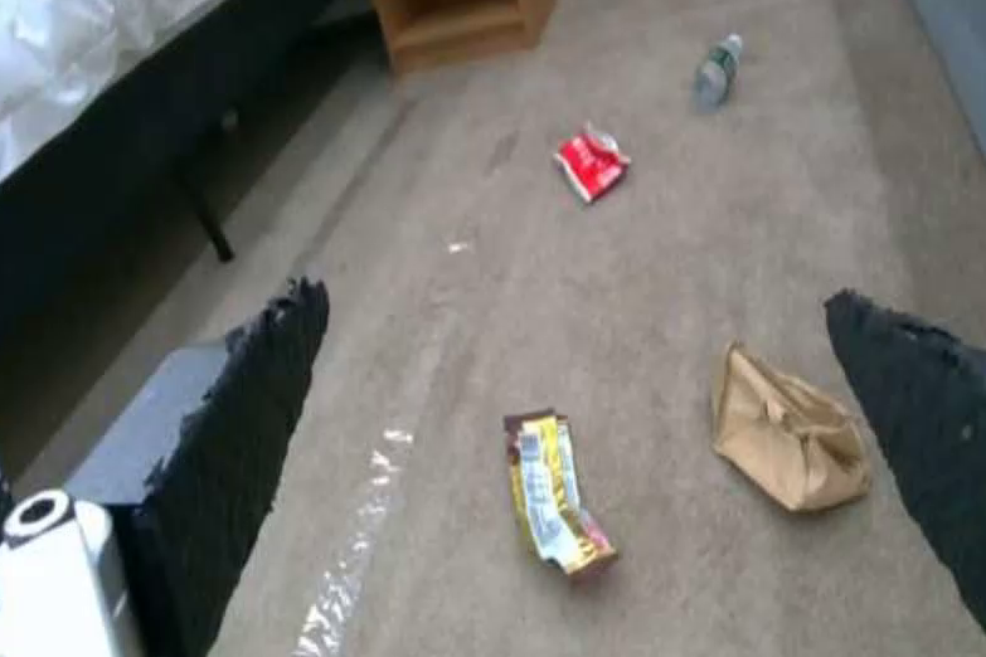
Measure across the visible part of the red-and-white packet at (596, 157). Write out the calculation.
True size ≈ 10.5 cm
Edges: (568, 179), (617, 142)
Apparent size = sqrt((617 - 568)^2 + (179 - 142)^2) = 61 px
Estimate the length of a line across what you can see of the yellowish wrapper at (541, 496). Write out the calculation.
True size ≈ 7.0 cm
Edges: (514, 506), (577, 483)
Apparent size = sqrt((577 - 514)^2 + (506 - 483)^2) = 67 px
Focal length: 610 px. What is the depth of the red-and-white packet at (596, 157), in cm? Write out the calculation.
Distance = focal length * true size / apparent size = 610 * 10.5 / 61 = 105.0 cm
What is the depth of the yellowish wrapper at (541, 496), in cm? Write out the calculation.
Distance = focal length * true size / apparent size = 610 * 7.0 / 67 = 63.7 cm
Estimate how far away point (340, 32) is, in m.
2.073
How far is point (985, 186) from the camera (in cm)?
79.9
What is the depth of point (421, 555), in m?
0.668
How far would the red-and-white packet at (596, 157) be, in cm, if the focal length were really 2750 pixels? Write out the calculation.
Distance = focal length * true size / apparent size = 2750 * 10.5 / 61 = 473.4 cm
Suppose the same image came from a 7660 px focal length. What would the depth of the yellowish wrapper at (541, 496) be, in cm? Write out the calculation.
Distance = focal length * true size / apparent size = 7660 * 7.0 / 67 = 800.3 cm
